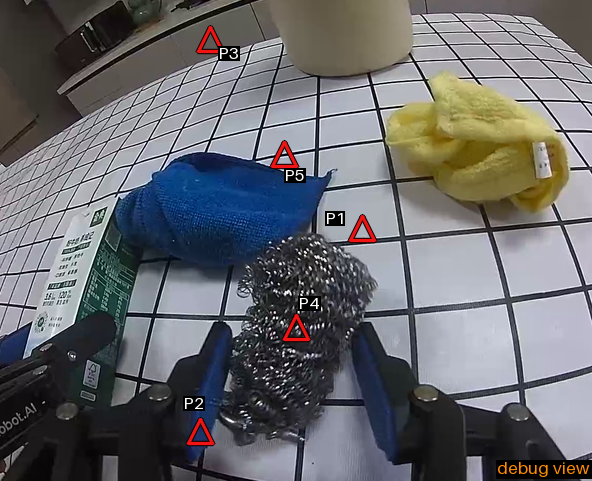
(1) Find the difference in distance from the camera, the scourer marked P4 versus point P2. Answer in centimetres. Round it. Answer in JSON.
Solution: {"estimate_cm": 3}
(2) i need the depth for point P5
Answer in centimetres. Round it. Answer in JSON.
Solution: {"estimate_cm": 21}
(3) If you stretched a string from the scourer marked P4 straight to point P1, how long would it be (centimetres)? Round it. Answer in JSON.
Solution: {"estimate_cm": 8}
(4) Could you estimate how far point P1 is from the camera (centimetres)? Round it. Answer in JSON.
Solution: {"estimate_cm": 16}
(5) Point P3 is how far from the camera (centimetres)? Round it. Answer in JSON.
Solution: {"estimate_cm": 128}
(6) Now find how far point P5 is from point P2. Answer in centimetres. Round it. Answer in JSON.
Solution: {"estimate_cm": 18}
